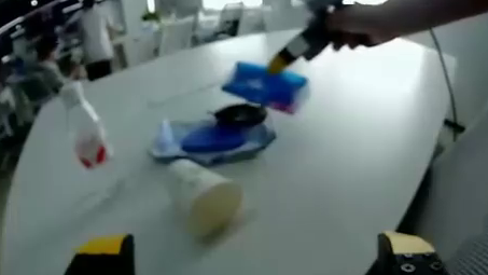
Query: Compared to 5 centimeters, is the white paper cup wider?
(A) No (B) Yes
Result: B
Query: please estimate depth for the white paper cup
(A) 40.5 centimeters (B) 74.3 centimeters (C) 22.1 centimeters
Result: C
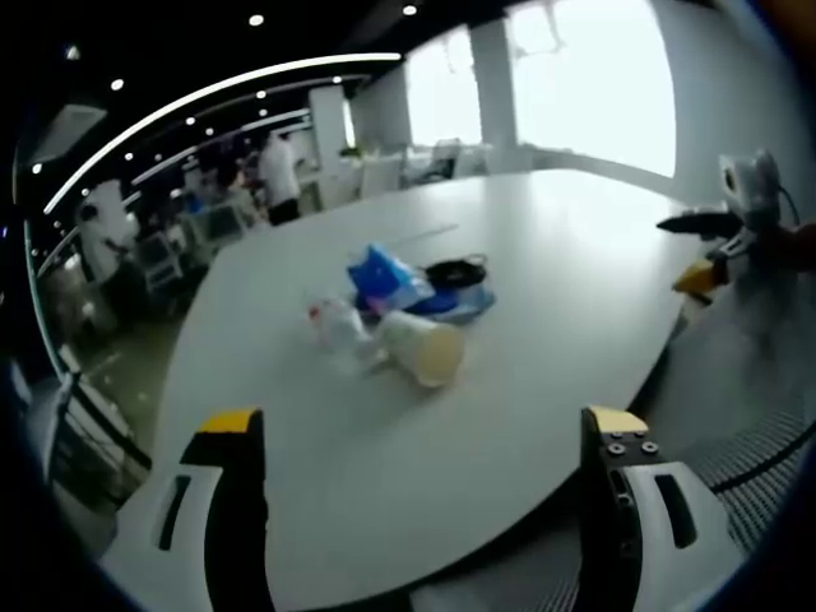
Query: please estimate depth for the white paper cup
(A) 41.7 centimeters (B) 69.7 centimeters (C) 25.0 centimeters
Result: C
